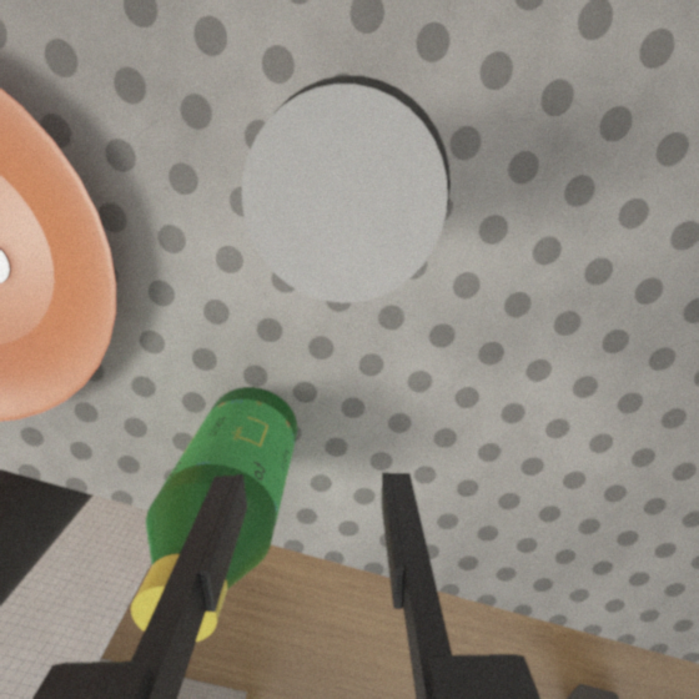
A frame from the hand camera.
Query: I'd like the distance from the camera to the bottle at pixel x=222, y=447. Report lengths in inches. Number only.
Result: 7.6
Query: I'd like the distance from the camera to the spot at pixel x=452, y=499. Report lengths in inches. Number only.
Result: 10.9
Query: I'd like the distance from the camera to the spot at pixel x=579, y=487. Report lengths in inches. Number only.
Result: 10.7
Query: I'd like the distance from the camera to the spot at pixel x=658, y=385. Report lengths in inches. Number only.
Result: 9.5
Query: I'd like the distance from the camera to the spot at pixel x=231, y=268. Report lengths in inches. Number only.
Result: 8.7
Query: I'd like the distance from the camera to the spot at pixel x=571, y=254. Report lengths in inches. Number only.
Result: 8.4
